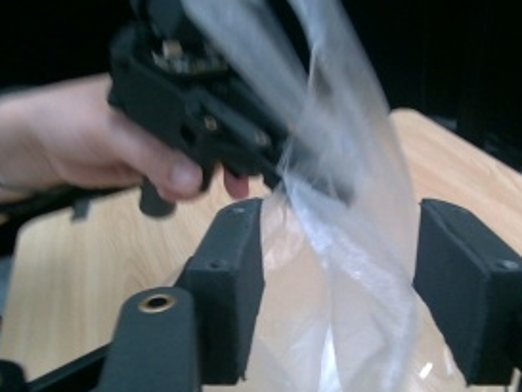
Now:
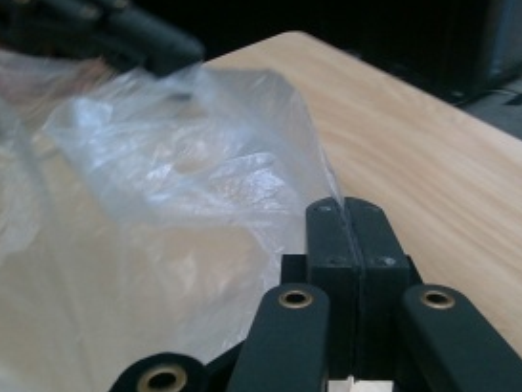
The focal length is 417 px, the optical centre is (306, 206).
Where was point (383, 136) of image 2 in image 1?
[495, 224]
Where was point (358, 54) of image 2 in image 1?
[455, 123]
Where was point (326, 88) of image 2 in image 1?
[438, 169]
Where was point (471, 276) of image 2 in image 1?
out of view
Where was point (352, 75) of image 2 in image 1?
[464, 159]
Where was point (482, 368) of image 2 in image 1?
on the gripper
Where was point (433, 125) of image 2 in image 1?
out of view
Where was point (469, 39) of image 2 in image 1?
out of view
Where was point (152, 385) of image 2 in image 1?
on the gripper
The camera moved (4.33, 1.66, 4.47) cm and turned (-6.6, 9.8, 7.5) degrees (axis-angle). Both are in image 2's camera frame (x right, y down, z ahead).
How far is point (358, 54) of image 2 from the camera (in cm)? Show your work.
Same point in image 1: (455, 123)
Lens distortion: small
Corrected for the turn = (455, 123) rotated by (6.6, -9.8, -7.5) degrees = (367, 62)
Parallax in x = 367 - 358 = 9 px, too small to triangulate
Depth by eye ~ 158.1 cm
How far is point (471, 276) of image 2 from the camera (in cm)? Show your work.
Same point in image 1: out of view, so can't triangulate
Depth by eye ~ 30.2 cm
